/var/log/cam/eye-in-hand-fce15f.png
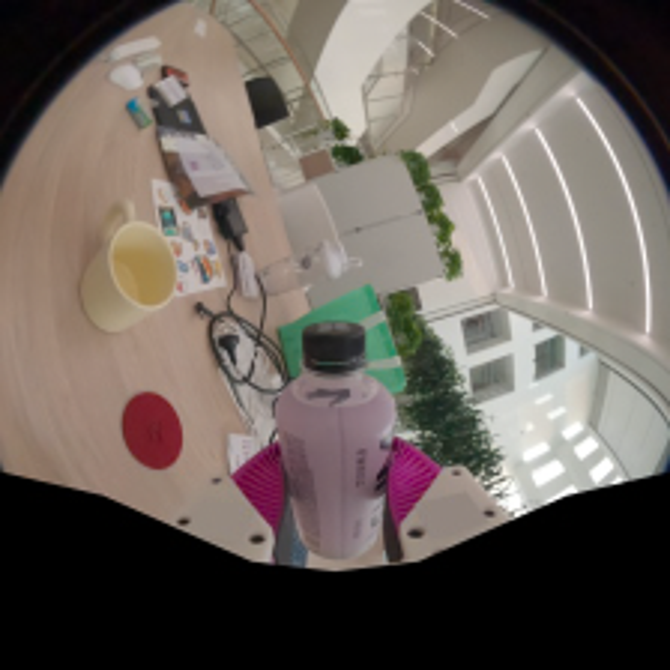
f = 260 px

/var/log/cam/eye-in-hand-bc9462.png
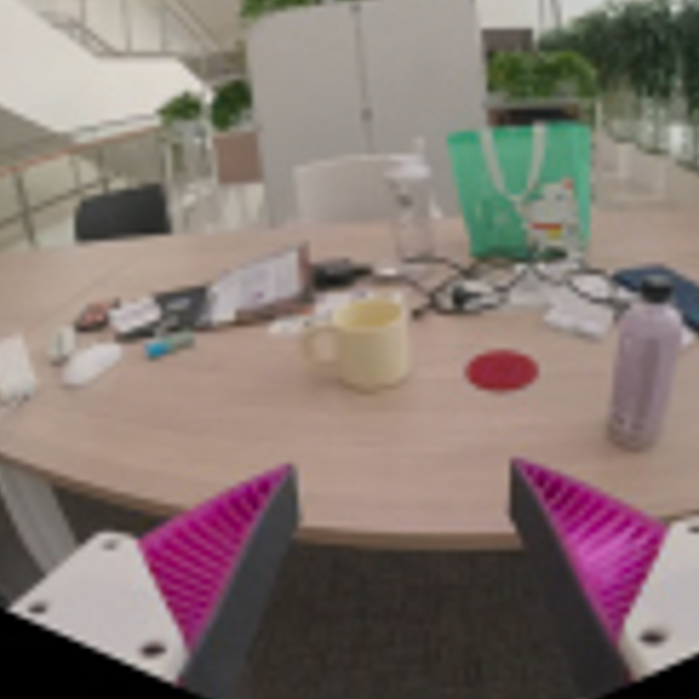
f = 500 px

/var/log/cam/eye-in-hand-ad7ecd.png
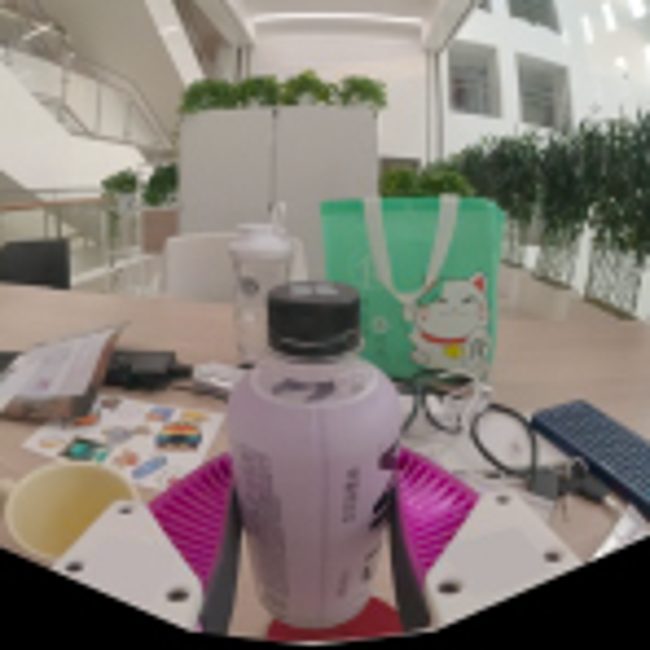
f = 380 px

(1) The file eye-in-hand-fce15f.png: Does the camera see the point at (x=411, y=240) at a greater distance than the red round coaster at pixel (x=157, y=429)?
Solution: yes
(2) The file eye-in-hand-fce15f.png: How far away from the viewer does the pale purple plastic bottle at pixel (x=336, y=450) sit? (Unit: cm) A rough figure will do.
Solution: 9 cm
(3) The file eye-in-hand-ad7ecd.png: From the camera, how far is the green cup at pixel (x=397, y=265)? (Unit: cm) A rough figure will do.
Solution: 51 cm
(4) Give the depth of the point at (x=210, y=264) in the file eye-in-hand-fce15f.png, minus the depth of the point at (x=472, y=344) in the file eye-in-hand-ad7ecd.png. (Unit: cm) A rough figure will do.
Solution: -8 cm
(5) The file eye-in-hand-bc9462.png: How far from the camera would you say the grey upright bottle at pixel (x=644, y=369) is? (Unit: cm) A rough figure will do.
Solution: 40 cm
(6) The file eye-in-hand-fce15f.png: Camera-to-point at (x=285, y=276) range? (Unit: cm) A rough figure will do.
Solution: 58 cm
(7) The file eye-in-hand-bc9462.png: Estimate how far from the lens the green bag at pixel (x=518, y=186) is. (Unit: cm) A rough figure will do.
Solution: 87 cm
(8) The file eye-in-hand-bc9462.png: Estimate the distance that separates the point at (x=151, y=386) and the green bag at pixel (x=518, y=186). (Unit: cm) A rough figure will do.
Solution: 73 cm
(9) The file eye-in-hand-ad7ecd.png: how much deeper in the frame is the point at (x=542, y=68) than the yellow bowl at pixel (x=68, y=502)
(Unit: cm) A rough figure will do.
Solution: 418 cm
